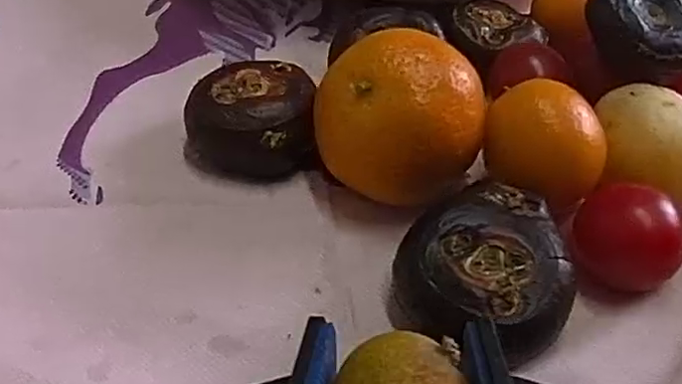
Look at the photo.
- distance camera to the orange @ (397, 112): 15.1 centimeters
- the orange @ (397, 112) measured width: 4.6 centimeters
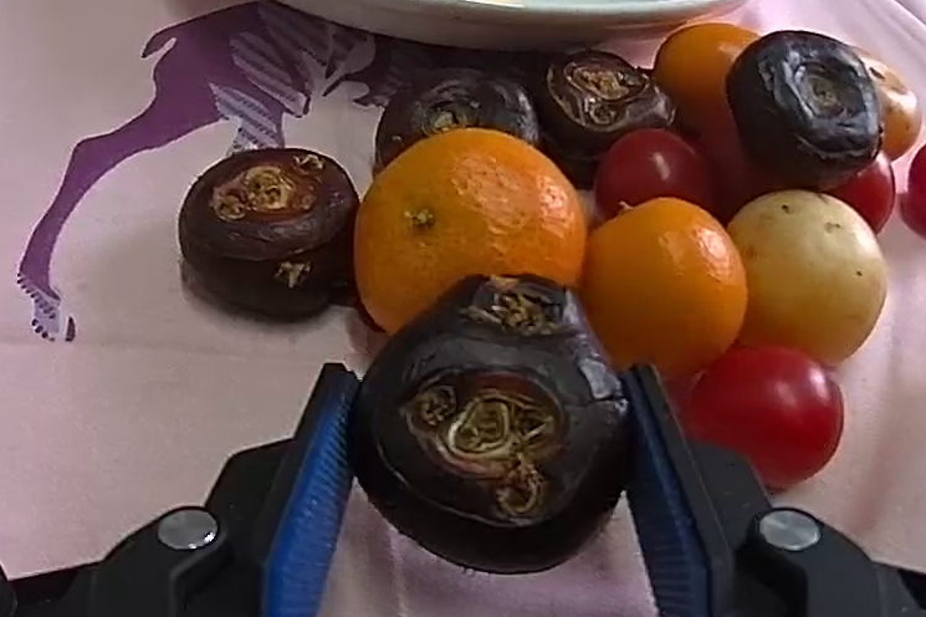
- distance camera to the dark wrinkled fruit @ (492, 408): 10.6 centimeters
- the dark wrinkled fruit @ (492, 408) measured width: 4.1 centimeters
